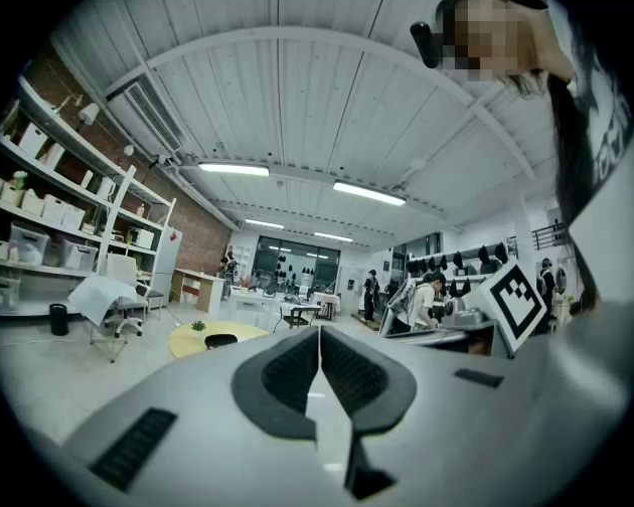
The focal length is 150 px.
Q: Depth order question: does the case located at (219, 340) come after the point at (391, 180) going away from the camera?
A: nope
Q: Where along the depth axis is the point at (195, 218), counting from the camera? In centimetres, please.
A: Estimated at 340.8 centimetres.
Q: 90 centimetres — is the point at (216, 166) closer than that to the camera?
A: nope
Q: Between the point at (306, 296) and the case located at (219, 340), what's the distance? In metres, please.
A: About 3.997 metres, straight-line.
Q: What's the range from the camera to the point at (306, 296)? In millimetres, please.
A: 4513 millimetres or so.
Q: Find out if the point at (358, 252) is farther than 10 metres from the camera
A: nope
